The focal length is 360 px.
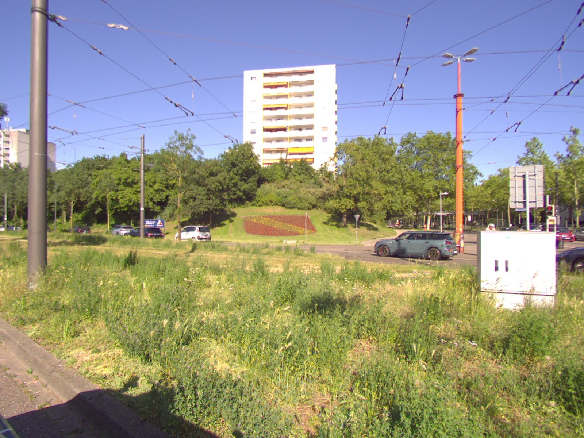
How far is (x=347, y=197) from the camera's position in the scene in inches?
1836

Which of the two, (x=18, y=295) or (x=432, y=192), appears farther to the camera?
(x=432, y=192)

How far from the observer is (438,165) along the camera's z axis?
73.3m

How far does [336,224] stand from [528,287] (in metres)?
42.9

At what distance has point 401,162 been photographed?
75099 mm

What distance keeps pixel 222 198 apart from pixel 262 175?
7283 millimetres

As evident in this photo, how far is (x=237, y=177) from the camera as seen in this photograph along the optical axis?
5213 centimetres

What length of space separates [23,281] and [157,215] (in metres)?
49.0

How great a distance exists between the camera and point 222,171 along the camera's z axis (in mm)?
51485

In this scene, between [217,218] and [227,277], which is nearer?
[227,277]

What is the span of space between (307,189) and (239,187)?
10731mm

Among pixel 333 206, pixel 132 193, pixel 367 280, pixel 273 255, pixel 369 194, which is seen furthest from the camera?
pixel 132 193

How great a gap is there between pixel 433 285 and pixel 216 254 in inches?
480

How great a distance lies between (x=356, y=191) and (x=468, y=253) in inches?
1053

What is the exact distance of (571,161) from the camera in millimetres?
46204

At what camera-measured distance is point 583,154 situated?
46.8 metres

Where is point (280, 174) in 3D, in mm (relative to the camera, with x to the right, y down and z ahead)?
(-1950, -7078, 59645)

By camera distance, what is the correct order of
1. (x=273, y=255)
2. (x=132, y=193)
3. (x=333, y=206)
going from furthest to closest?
(x=132, y=193)
(x=333, y=206)
(x=273, y=255)

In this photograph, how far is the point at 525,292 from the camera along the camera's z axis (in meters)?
6.79

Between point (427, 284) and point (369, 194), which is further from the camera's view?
point (369, 194)

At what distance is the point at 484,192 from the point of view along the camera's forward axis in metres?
79.1

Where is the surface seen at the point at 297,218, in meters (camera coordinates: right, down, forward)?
(0.73, -0.06, 50.52)

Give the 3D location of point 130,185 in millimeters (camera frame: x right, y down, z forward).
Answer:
(-24792, -4986, 54232)
